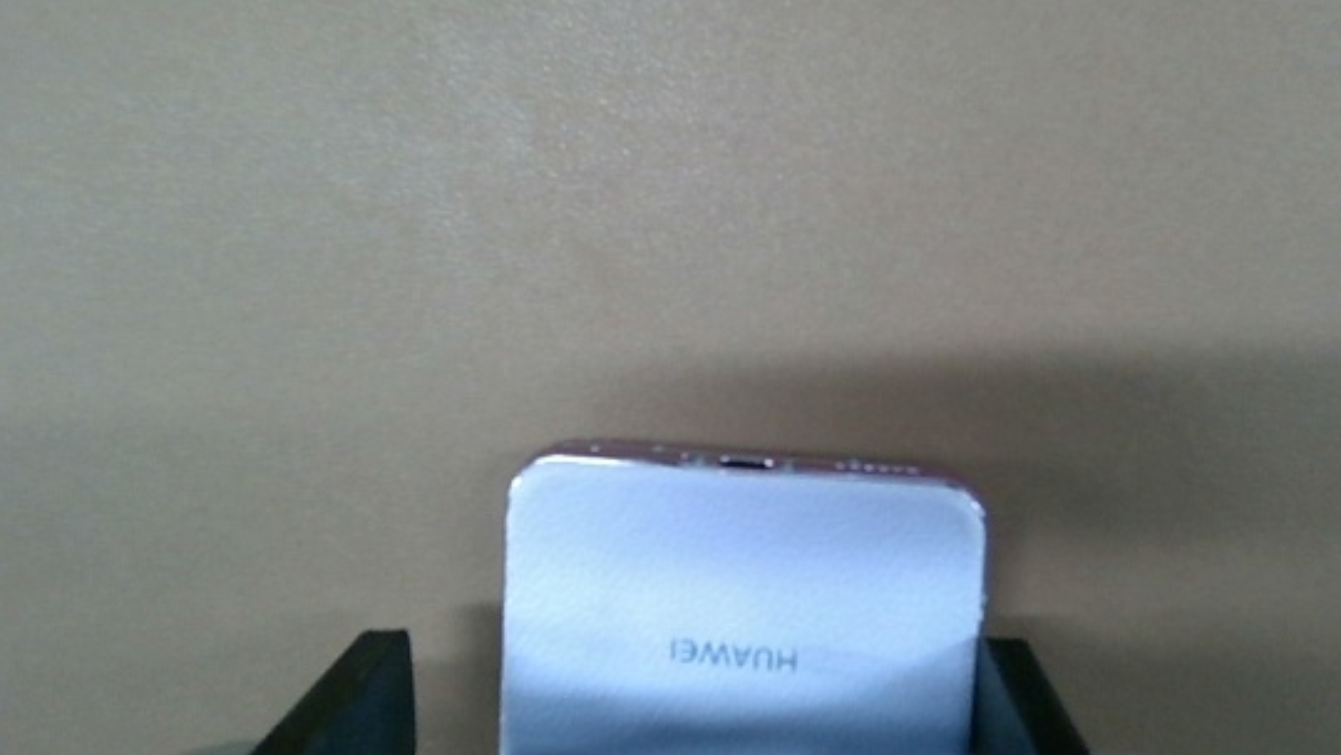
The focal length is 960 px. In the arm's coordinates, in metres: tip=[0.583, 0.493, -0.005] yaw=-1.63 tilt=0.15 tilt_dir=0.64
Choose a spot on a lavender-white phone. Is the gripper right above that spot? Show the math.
Lavender-white phone: at (741, 669)
Spot straight below the gripper: (705, 661)
Error right in the picture ~ 0.009 m
Error up in the picture ~ 0.006 m
Picture right, in the arm's axes = (cos(yaw), sin(yaw)) = (cos(-1.63), sin(-1.63)) = (-0.059, -0.998)
Picture up, in the arm's axes = (-sin(yaw), cos(yaw)) = (0.998, -0.059)
Move = error right * picture right + error up * picture up = 0.009 * (-0.059, -0.998) + 0.006 * (0.998, -0.059) = (0.005, -0.009) m
Target = tip + move = (0.583, 0.493) + (0.005, -0.009) = (0.588, 0.484) m
Distance to move = sqrt(0.005**2 + (-0.009)**2) = 0.010 m
Lined up (within 0.02 m)? 0.010 < 0.02, so yes
